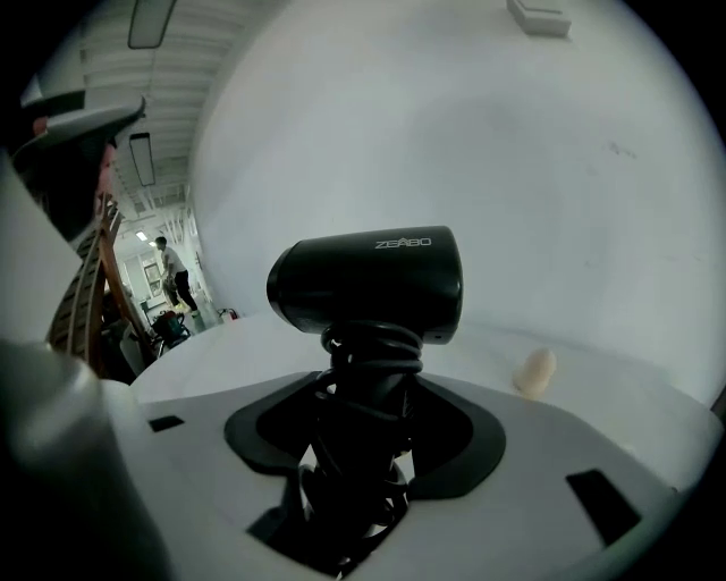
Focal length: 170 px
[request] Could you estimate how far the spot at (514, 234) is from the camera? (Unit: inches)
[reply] around 9.3 inches
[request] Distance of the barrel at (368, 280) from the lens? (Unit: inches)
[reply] around 3.7 inches
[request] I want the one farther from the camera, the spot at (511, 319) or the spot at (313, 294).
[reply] the spot at (511, 319)
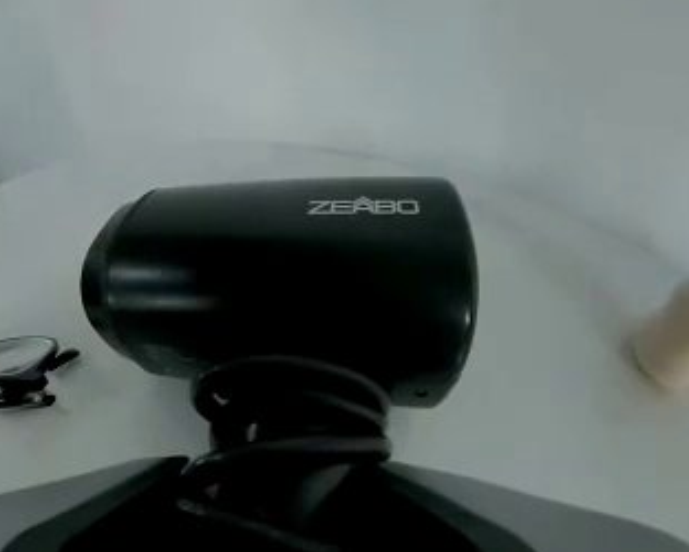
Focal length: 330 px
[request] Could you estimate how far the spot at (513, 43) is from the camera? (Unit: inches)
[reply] around 12.1 inches
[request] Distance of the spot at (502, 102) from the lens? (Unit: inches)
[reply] around 13.9 inches
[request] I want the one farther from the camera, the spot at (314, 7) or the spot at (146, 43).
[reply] the spot at (146, 43)
